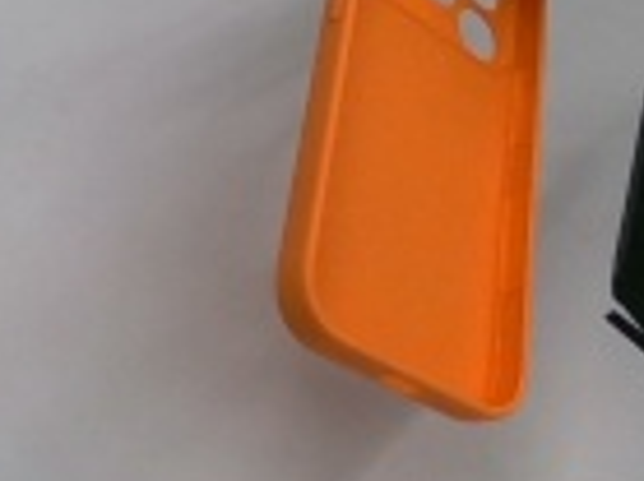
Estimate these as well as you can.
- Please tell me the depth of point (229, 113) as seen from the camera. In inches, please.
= 14.3
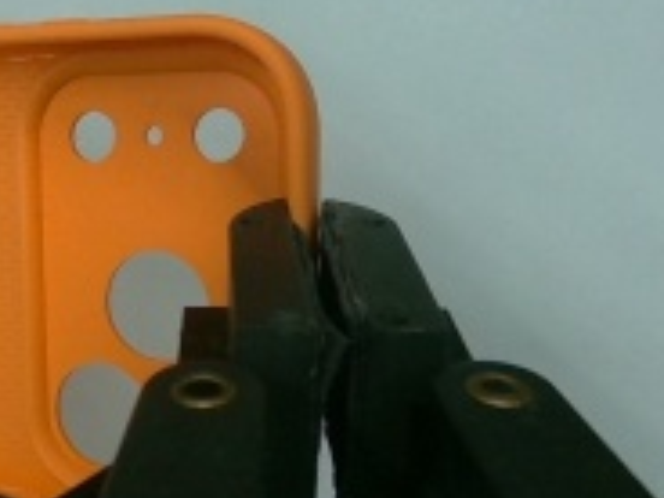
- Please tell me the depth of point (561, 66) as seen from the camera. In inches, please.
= 9.3
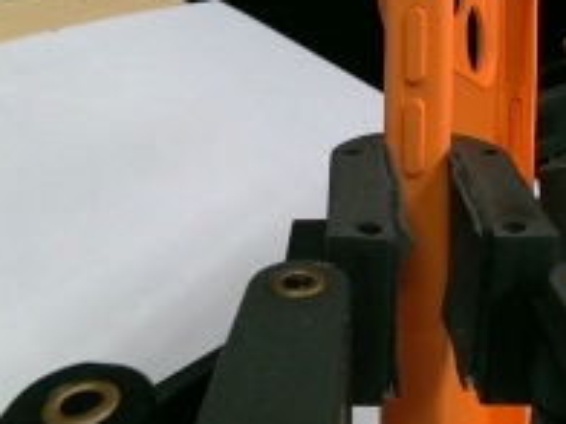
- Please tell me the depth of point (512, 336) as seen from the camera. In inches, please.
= 3.1
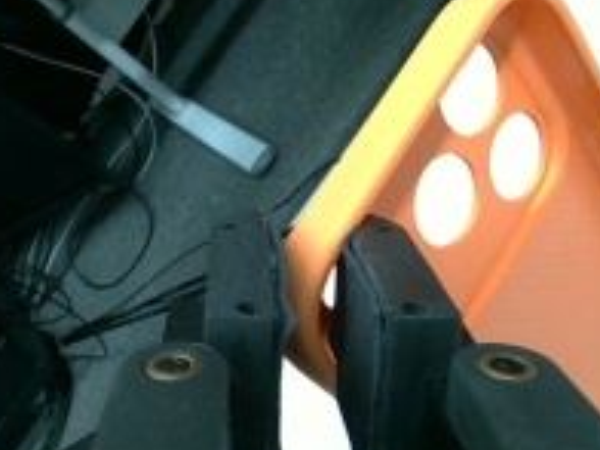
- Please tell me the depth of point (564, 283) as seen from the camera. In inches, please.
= 6.1
